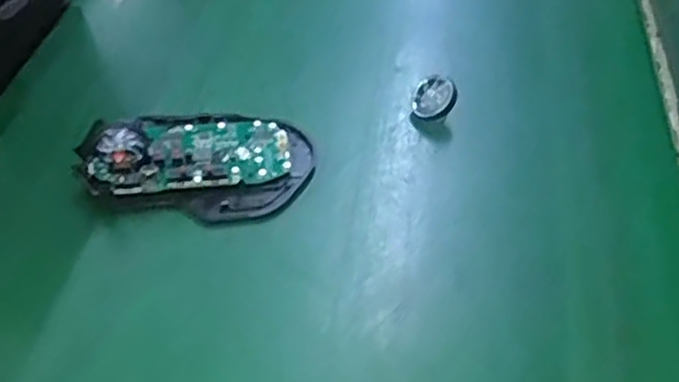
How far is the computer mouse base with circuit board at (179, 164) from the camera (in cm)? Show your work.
Edges: (72, 168), (315, 168)
Physical size ~ 12.5 cm
Apparent size = 315 - 72 = 243 px
Focal length ~ 700 px
Depth = focal length * physical size / apparent size = 700 * 12.5 / 243 = 36.0 cm
